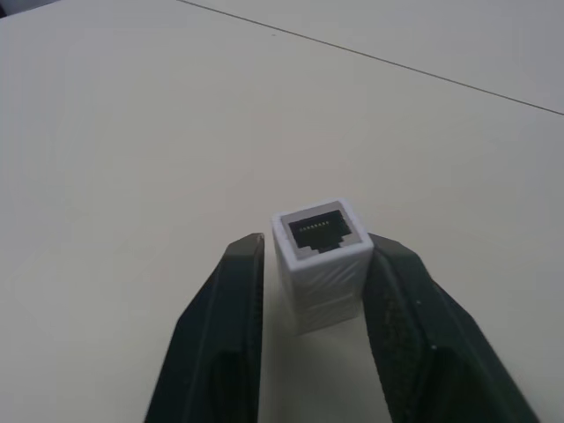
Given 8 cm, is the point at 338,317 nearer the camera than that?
No
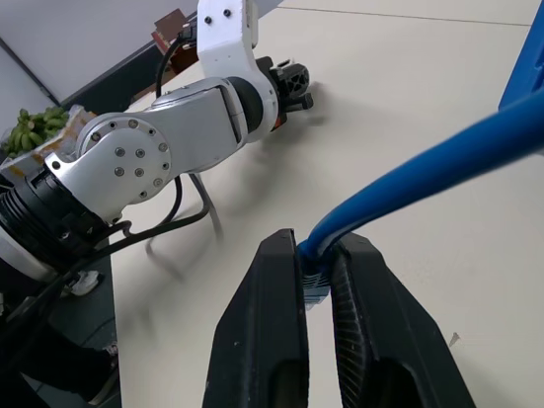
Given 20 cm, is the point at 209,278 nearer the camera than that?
No
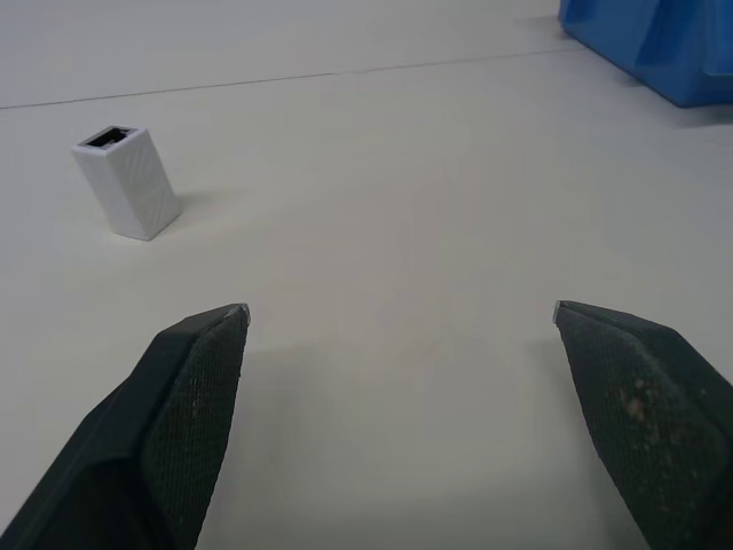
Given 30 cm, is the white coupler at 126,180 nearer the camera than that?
Yes
